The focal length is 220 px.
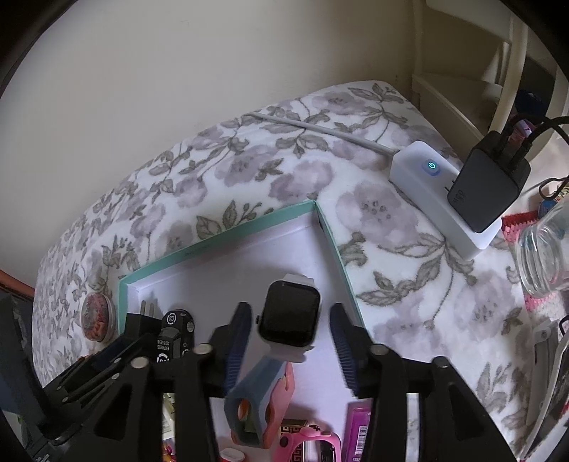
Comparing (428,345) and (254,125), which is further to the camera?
(254,125)

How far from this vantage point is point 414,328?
0.462ft

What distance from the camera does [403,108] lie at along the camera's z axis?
0.747 ft

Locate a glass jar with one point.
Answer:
[544, 252]

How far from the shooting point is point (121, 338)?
0.475 ft

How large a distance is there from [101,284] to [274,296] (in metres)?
0.311

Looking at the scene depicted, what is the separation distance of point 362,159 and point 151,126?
0.348m

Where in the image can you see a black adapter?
(487, 185)

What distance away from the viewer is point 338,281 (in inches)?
6.55

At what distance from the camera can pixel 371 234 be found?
6.99 inches

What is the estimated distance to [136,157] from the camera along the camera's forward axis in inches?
12.62

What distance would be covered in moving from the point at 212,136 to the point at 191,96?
87mm

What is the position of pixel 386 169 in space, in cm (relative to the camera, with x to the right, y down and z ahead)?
(10.0, -8.3, 19.7)

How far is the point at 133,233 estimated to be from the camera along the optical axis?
26.1 centimetres

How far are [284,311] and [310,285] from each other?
25mm

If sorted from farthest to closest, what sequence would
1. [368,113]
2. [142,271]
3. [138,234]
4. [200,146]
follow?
1. [200,146]
2. [138,234]
3. [368,113]
4. [142,271]

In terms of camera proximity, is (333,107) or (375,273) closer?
(375,273)

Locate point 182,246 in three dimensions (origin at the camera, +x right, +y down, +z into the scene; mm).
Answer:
(-117, -5, 225)

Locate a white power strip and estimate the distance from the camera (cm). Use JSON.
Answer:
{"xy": [437, 199], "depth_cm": 14.6}

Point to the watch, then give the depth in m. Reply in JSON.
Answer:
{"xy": [290, 315], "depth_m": 0.123}

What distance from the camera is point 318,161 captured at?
0.220 meters
